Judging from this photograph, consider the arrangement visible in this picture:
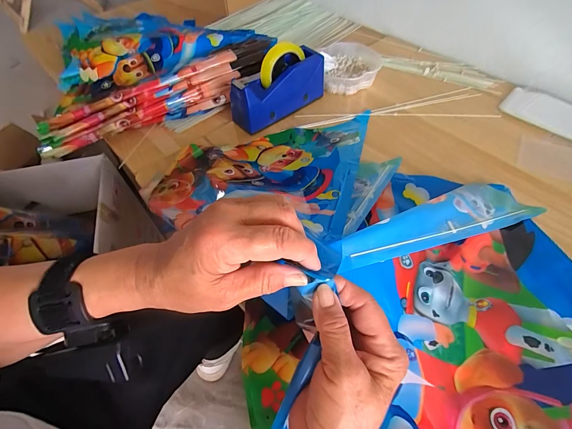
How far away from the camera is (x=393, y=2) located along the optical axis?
109.0 centimetres

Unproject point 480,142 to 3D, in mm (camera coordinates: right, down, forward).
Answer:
(376, -138, 584)

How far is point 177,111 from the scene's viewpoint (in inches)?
25.23

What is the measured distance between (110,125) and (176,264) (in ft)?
1.729

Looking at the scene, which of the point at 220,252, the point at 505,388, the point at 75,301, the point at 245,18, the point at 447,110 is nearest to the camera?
the point at 220,252

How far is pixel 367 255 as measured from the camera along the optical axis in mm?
329

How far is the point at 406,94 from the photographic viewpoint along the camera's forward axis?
683 millimetres

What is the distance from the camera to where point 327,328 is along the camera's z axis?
19.8 cm

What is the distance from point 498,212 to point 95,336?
0.529 metres

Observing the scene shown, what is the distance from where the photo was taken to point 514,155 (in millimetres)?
560

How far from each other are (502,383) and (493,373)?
0.040ft

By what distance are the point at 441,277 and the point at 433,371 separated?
12.1 centimetres

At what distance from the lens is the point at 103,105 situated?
60.7 cm

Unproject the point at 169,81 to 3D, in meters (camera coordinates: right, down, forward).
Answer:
(-0.243, -0.278, 0.635)

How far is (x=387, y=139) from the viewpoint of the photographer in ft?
1.920

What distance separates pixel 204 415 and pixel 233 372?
0.115 m

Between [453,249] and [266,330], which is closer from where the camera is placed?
[266,330]

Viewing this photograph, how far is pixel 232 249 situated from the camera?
0.180 meters

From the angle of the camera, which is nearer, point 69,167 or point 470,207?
point 470,207

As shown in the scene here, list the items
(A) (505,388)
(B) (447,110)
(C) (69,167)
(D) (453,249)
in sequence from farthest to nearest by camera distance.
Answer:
(C) (69,167) > (B) (447,110) > (D) (453,249) > (A) (505,388)

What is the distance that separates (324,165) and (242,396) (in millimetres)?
634

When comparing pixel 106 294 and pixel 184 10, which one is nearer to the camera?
pixel 106 294

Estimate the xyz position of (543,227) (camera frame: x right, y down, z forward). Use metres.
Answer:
(0.407, 0.021, 0.479)
